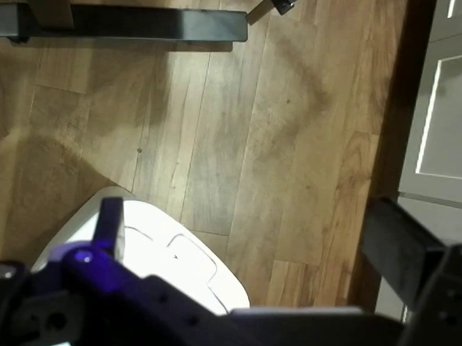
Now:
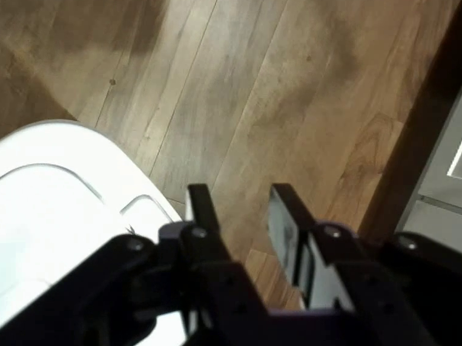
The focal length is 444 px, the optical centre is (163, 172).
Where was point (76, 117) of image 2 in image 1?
[117, 182]
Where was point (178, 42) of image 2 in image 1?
[184, 110]
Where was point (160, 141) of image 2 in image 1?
[184, 188]
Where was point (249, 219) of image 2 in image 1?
[268, 236]
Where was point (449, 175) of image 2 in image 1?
[417, 173]
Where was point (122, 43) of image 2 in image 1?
[141, 120]
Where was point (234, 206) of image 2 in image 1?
[253, 228]
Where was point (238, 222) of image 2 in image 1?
[259, 240]
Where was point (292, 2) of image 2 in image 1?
[265, 61]
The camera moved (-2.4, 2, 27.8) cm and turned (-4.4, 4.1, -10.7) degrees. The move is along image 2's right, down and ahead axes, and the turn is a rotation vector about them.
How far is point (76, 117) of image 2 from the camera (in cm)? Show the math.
In image 1: (117, 182)
Lens distortion: small
With the camera's turn undone = (117, 182) rotated by (4.4, -4.1, 10.7) degrees = (87, 136)
Shift in y = 136 - 117 = 19 px
Pixels from centre = 136 - 172 = -36 px
Depth = (focal length * move down - pixels from centre * move ahead) / shift = (444 * 2 - (-36) * 27.8) / 19 = (888 - (-1000.8)) / 19 = 1888.8 / 19 = 99.4 cm
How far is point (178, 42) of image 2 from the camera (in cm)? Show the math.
In image 1: (184, 110)
Lens distortion: small
With the camera's turn undone = (184, 110) rotated by (4.4, -4.1, 10.7) degrees = (167, 77)
Shift in y = 77 - 42 = 35 px
Pixels from centre = 77 - 172 = -95 px
Depth = (focal length * move down - pixels from centre * move ahead) / shift = (444 * 2 - (-95) * 27.8) / 35 = (888 - (-2641)) / 35 = 3529 / 35 = 100.8 cm
